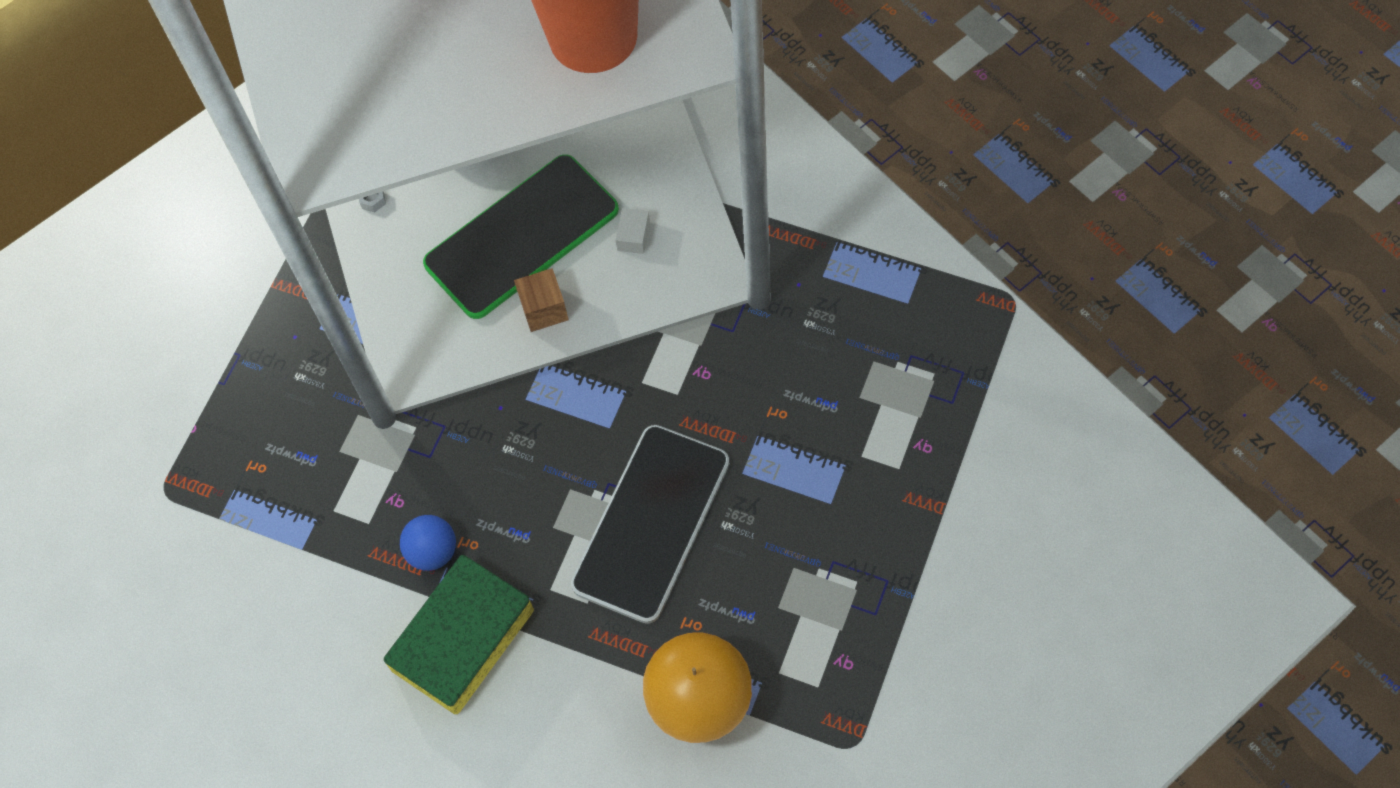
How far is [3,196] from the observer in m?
1.54

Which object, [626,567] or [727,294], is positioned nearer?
[626,567]

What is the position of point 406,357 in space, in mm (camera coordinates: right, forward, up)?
(-224, 1364, 28)

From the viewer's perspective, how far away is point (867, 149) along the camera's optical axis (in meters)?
2.19

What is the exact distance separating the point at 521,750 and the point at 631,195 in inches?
17.55

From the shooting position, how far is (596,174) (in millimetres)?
1424

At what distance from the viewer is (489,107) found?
110.6 centimetres

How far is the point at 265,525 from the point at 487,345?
212 millimetres

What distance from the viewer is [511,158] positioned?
4.707 ft

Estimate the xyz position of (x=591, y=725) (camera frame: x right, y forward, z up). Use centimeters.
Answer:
(-7.5, 124.3, -23.0)

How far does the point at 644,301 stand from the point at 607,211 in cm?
8.2

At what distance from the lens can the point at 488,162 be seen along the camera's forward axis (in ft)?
4.71

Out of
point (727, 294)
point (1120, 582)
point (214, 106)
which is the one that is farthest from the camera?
point (727, 294)

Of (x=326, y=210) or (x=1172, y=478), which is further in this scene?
(x=326, y=210)

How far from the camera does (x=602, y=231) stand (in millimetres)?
1402

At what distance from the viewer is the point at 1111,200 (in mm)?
2141

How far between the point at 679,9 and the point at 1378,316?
1231 mm
